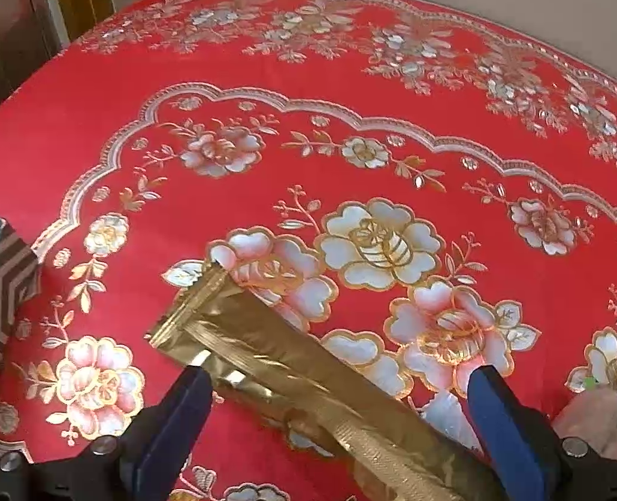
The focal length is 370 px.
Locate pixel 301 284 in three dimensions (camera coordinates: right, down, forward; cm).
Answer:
(-0.3, 1.5, 16.5)

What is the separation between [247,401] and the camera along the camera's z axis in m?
0.120

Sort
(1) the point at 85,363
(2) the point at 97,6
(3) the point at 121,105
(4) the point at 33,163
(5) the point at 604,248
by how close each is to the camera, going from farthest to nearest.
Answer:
(2) the point at 97,6 > (3) the point at 121,105 > (4) the point at 33,163 > (5) the point at 604,248 > (1) the point at 85,363

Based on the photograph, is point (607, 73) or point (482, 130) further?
point (607, 73)

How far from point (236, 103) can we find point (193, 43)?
0.404ft

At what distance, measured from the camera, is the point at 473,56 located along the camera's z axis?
0.303 meters

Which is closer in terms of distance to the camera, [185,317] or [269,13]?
[185,317]

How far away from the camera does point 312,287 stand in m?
0.165

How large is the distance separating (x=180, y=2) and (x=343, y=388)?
0.473 meters

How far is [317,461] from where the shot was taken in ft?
0.410

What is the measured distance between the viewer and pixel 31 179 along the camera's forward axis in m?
0.202

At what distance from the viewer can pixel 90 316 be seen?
0.500 ft

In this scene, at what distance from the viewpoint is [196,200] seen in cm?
18.9

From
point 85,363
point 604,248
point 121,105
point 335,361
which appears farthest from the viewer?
point 121,105

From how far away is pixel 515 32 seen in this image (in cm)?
36.6

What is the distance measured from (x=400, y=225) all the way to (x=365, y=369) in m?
0.078

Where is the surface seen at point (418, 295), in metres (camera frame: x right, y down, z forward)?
(0.051, 0.021, 0.164)

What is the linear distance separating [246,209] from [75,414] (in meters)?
0.131

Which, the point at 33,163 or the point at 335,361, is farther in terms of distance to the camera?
the point at 33,163

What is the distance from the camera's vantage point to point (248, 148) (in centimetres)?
21.1

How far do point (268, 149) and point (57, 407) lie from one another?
0.178m

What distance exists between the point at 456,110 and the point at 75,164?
272mm

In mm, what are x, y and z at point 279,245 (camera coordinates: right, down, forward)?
(-14, -2, 176)
